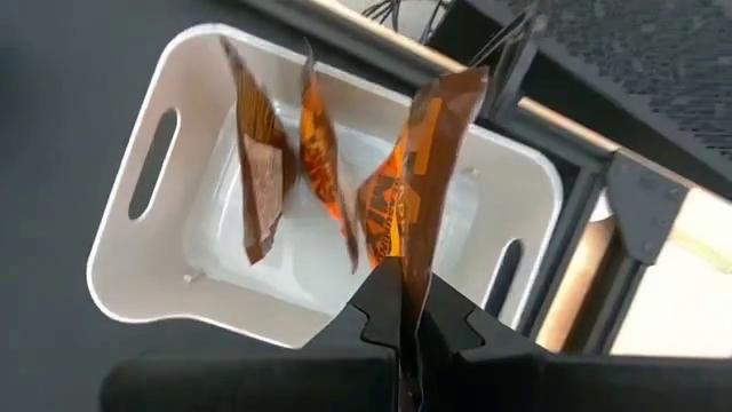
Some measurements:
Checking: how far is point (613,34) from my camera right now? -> about 55.0 centimeters
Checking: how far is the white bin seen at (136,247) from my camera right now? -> about 17.8 centimeters
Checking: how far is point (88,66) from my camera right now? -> about 23.3 centimeters
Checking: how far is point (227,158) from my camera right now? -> about 24.0 centimeters
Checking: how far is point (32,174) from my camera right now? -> about 23.2 centimeters
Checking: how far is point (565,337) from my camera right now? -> about 26.8 centimeters
